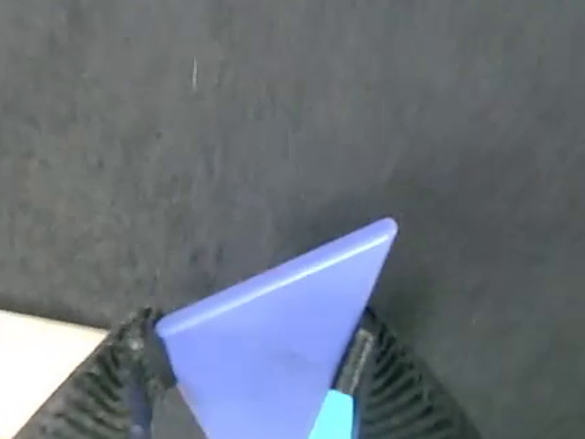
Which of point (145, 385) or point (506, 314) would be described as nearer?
point (145, 385)

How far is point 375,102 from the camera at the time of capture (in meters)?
0.157

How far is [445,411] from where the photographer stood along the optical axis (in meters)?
0.099

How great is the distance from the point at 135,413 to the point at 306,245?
0.077m

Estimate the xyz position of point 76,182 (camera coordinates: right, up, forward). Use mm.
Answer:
(-55, 9, 158)

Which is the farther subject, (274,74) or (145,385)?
(274,74)

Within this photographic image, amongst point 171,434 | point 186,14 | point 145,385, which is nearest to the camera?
point 145,385

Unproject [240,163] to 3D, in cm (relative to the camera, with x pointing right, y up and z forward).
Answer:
(-1.3, 1.4, 15.8)

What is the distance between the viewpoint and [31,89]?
6.02 inches

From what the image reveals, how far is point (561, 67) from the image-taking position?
15.7 cm

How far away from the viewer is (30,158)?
0.156 meters

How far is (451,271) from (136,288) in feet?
0.278

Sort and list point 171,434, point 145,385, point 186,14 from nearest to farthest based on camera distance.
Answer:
1. point 145,385
2. point 186,14
3. point 171,434

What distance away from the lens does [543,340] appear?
0.562ft

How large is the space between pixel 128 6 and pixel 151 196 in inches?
1.82

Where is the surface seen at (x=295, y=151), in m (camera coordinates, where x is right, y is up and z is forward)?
(0.001, 0.017, 0.158)

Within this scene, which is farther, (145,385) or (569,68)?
(569,68)

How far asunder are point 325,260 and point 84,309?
0.083 m

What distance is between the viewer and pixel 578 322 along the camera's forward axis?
171mm

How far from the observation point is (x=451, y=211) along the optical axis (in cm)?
16.3

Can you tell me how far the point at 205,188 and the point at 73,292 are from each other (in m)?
0.046

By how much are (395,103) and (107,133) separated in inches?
2.87

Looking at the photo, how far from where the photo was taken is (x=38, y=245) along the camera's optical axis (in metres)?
0.161
